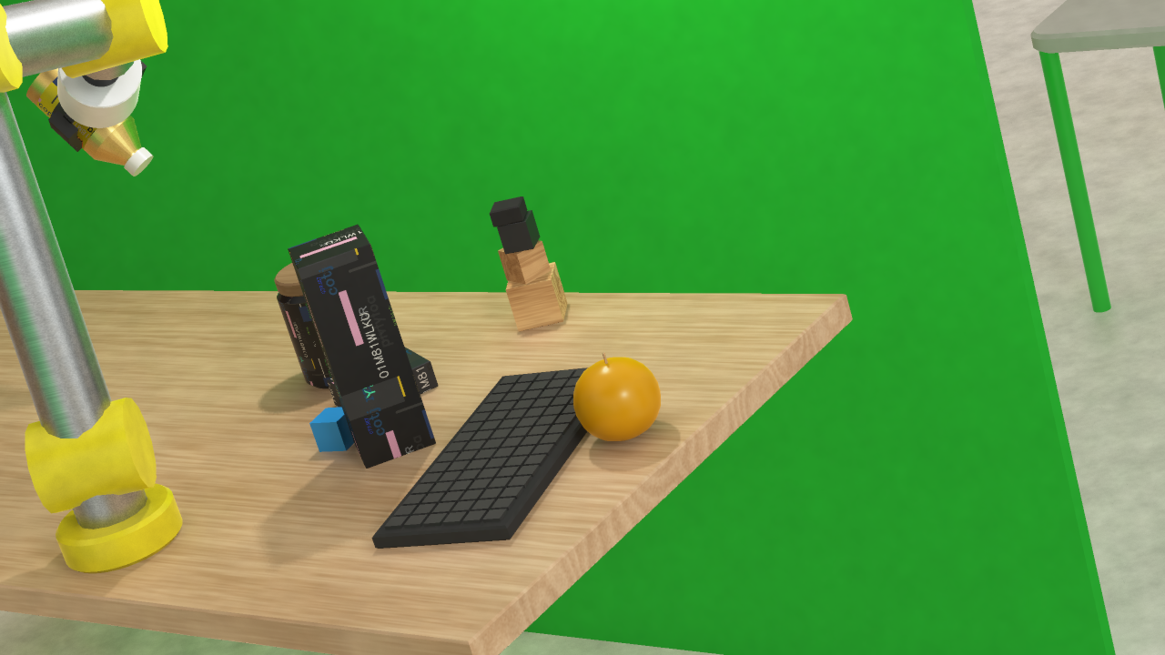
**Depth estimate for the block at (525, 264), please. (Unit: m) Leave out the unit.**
2.41

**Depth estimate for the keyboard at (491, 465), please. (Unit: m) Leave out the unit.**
2.11

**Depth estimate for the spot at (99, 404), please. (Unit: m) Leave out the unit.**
2.15

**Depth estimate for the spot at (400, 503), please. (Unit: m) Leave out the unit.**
2.09

